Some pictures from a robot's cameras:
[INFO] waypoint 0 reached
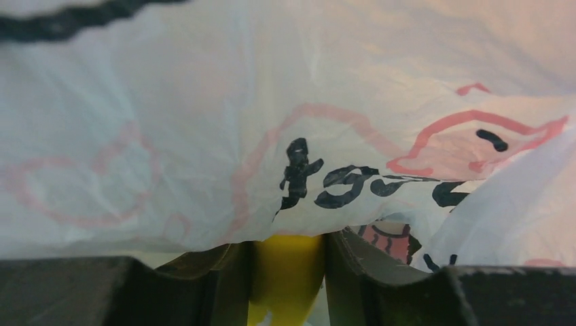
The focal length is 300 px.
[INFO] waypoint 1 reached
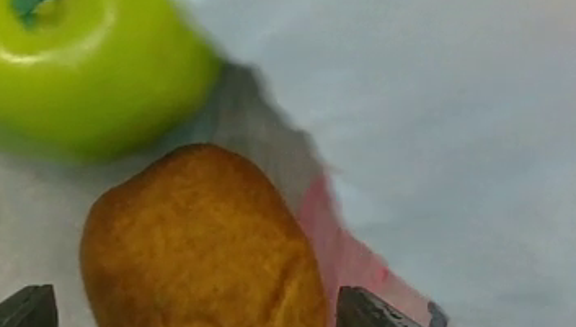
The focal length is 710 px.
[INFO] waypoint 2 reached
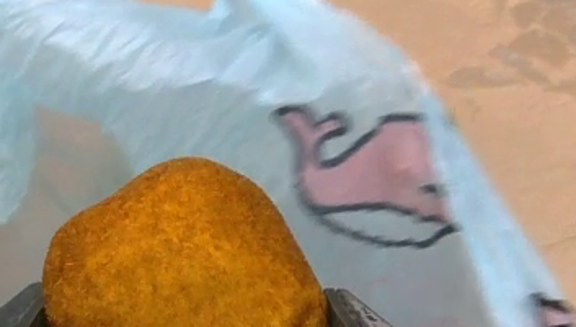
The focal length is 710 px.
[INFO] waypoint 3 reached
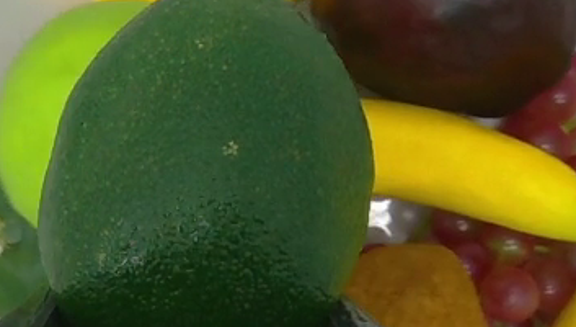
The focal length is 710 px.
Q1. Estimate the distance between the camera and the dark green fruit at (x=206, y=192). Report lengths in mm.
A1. About 113 mm from the camera.

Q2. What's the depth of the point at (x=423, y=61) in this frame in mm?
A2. Looks like 227 mm.

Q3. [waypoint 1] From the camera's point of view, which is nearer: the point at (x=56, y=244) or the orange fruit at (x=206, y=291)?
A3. The orange fruit at (x=206, y=291) is the nearer one.

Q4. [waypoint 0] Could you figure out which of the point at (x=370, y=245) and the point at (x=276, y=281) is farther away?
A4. The point at (x=276, y=281), I'd say.

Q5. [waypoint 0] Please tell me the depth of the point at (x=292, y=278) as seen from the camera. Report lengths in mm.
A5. I'd say 120 mm.

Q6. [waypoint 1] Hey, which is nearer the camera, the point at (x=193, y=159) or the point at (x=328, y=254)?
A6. The point at (x=193, y=159) is closer.

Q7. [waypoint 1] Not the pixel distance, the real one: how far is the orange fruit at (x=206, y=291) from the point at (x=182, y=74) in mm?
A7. I'd say 49 mm.

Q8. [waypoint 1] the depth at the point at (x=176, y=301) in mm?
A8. Maybe 149 mm.

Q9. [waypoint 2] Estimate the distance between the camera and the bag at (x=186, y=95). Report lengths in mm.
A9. Roughly 163 mm.

